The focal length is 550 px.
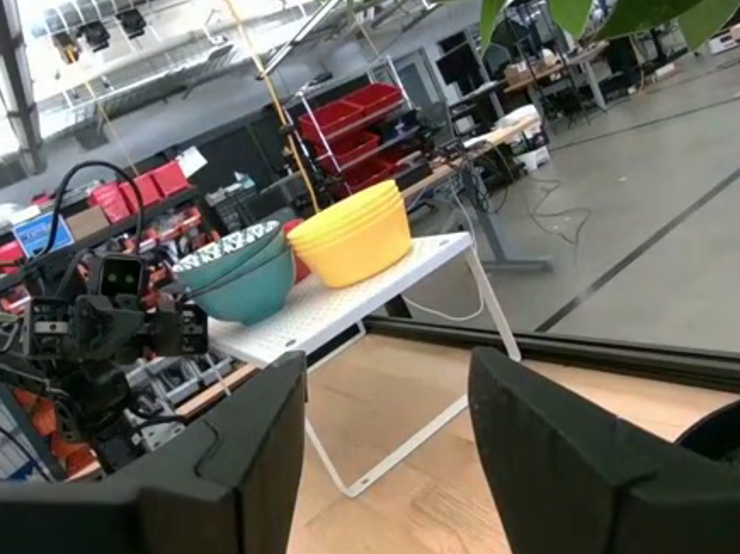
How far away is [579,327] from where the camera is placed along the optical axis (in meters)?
2.362

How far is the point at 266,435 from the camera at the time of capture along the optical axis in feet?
0.228

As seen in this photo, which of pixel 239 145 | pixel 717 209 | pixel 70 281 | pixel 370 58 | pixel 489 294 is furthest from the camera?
pixel 370 58

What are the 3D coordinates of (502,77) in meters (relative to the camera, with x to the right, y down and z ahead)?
(1.307, -1.993, 5.583)

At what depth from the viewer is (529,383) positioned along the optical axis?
0.089 meters

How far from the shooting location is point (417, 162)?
9.906ft

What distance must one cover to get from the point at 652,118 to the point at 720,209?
2569 mm

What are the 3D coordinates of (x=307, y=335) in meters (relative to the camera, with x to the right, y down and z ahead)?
(-0.051, 0.047, 0.438)

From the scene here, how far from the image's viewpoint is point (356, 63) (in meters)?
4.751

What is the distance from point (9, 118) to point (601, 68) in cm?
561.4

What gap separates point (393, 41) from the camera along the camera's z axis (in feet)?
15.499

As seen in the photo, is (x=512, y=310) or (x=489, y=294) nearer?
(x=489, y=294)

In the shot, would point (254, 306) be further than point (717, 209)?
No

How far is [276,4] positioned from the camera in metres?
4.325

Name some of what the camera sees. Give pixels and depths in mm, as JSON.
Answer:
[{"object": "mini bowls", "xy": [352, 235], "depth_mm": 493}]

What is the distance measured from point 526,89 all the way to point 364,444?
583.6 centimetres

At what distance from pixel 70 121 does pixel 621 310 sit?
13.032ft

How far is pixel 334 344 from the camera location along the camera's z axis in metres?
0.836
